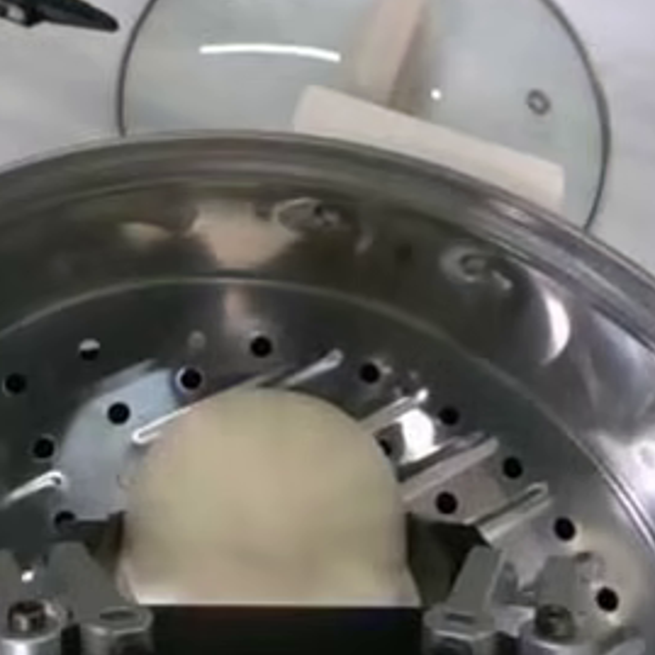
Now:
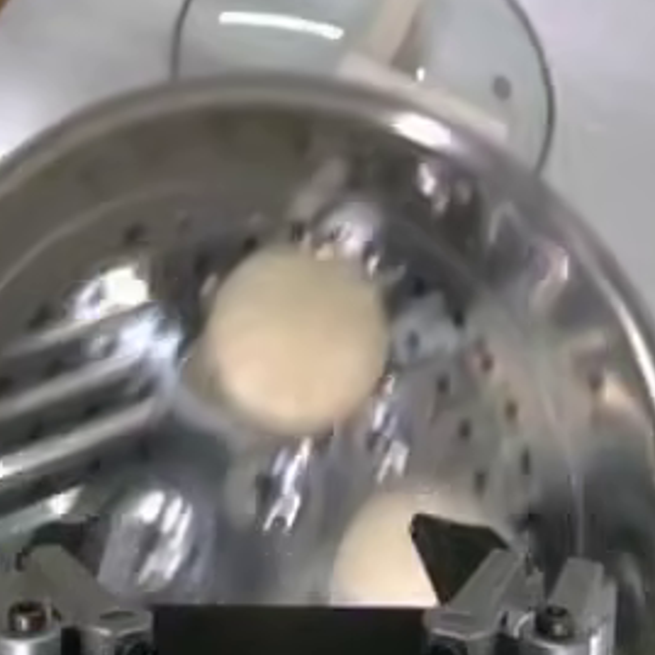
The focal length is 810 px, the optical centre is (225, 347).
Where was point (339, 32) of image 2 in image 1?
[336, 54]
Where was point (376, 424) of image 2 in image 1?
hidden
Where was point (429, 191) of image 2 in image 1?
[453, 284]
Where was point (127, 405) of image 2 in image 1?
hidden
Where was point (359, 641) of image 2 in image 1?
on the gripper
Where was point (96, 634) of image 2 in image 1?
on the gripper
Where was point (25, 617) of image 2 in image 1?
on the gripper
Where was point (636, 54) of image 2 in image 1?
out of view
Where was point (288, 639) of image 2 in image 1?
on the gripper
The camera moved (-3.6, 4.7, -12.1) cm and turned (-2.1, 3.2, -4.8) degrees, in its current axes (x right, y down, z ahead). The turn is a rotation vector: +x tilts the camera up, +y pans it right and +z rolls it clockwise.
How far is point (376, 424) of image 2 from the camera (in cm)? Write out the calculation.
Match in image 1: hidden, so can't triangulate
Depth ≈ 35.0 cm
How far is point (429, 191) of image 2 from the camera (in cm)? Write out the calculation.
Match in image 1: (453, 284)
Lens distortion: small
With the camera's turn undone = (453, 284) rotated by (2.1, -3.2, 4.8) degrees = (411, 272)
Shift in y = 272 − 191 = 81 px
Pixels from centre = 272 − 347 = -75 px
Depth = (focal length × move down − pixels from centre × move ahead) ÷ shift = (810 × 4.7 − (-75) × (-12.1)) ÷ 81 = (3807 − 907.5) ÷ 81 = 2899.5 ÷ 81 = 35.8 cm
